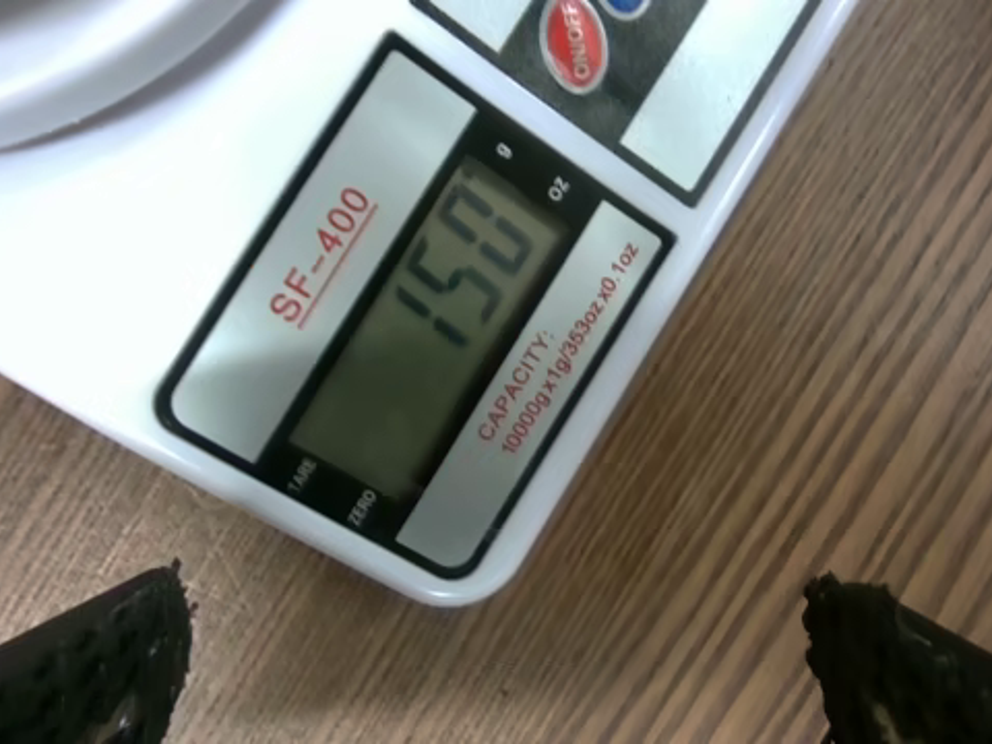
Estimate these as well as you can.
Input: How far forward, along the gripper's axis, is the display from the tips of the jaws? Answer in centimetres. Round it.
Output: 3cm along the approach axis.
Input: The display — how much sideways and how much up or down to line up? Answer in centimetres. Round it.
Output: 1cm to the left and 4cm up, then it's aligned.
